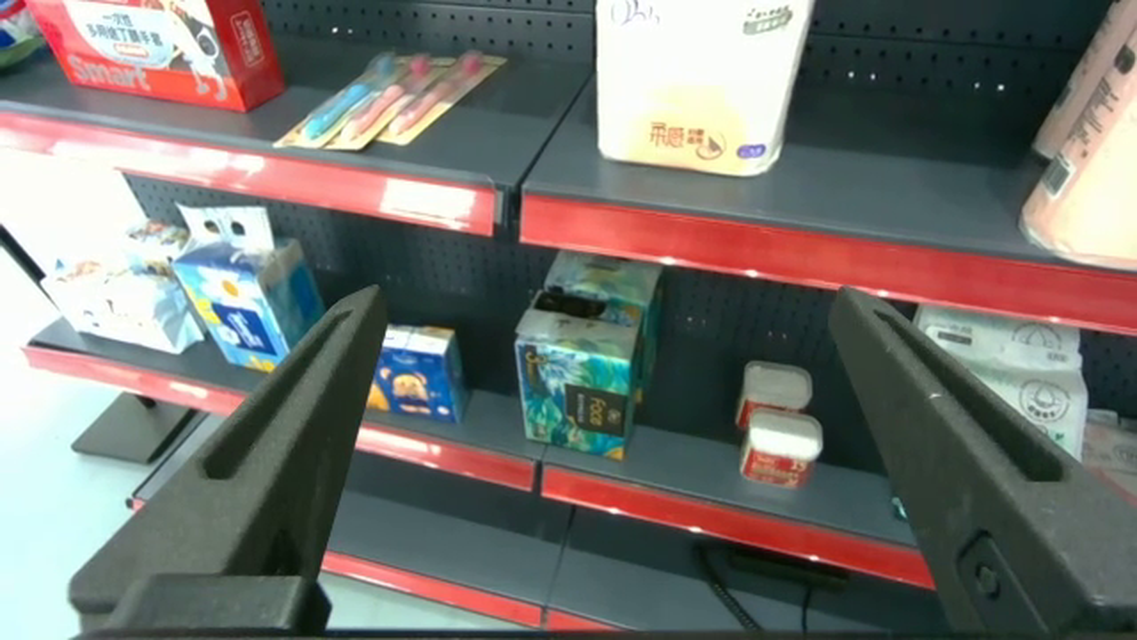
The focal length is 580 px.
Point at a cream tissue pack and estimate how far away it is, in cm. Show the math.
Position in the image: (697, 59)
Endpoints: (597, 88), (791, 88)
Size in pixels = 791 − 597 = 194 px
Actual size ≈ 15.2 cm
Distance from the camera = focal length × actual size ÷ size in pixels = 580 × 15.2 ÷ 194 = 45.4 cm
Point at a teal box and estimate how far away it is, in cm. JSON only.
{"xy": [251, 287], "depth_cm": 71.1}
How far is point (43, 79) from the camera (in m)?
0.635
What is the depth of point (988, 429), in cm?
8.9
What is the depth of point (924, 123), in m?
0.567
